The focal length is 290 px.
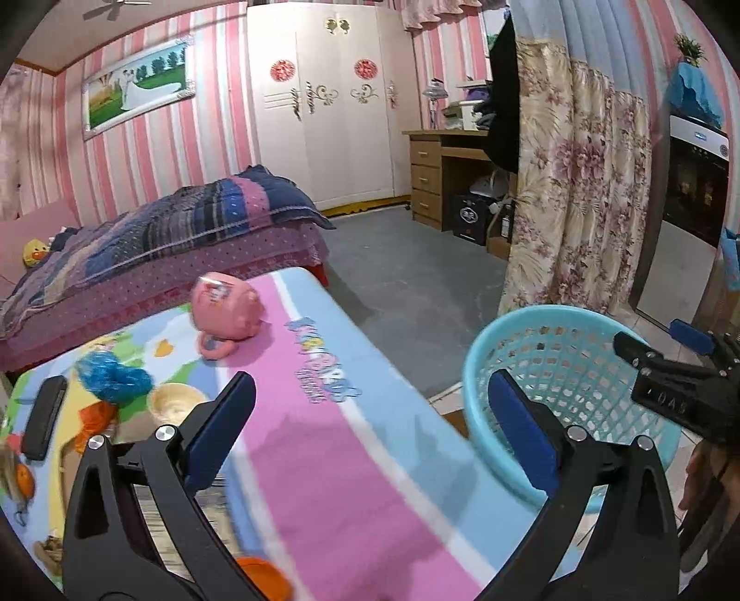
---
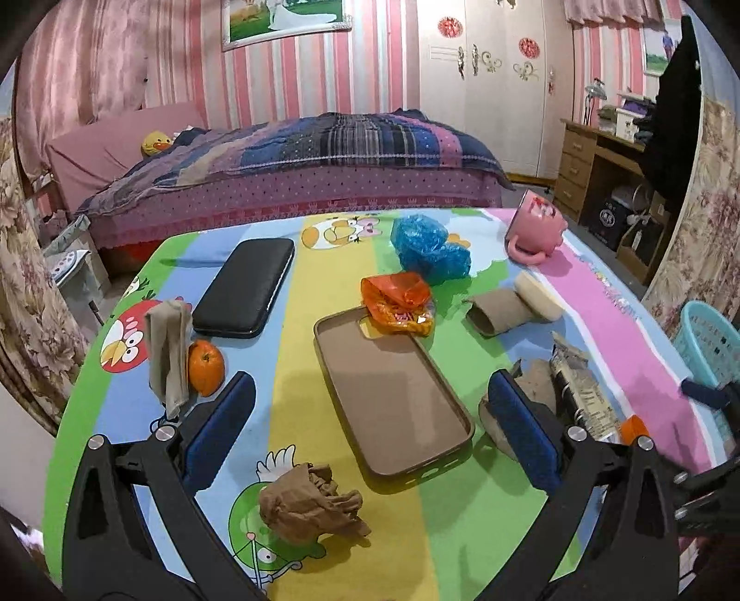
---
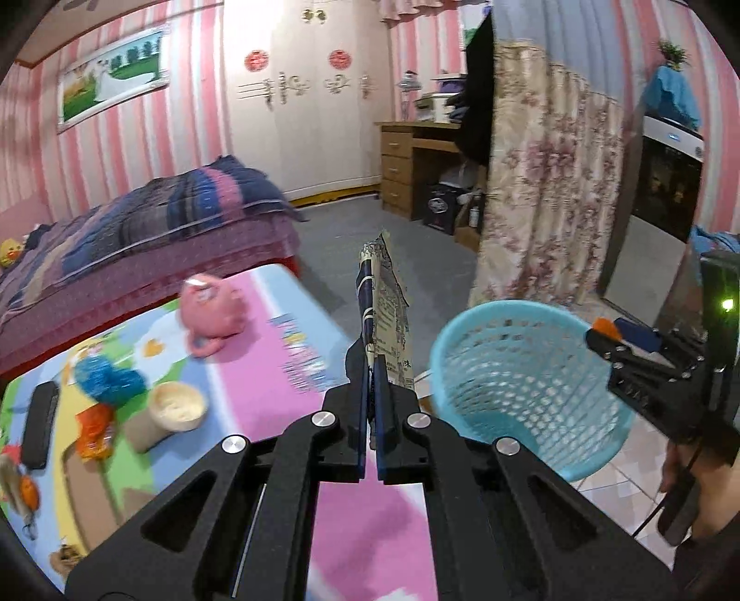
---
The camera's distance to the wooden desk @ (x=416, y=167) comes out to one hundred eighty-four centimetres.
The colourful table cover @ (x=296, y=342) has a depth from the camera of thirty-two centimetres.
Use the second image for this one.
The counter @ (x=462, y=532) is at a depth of twelve centimetres.
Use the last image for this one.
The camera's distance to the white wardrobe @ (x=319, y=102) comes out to two hundred six centimetres.
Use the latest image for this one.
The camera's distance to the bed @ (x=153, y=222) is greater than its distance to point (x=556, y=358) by forty-six centimetres.
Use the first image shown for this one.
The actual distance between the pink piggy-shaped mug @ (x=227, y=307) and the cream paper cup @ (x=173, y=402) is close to twelve centimetres.
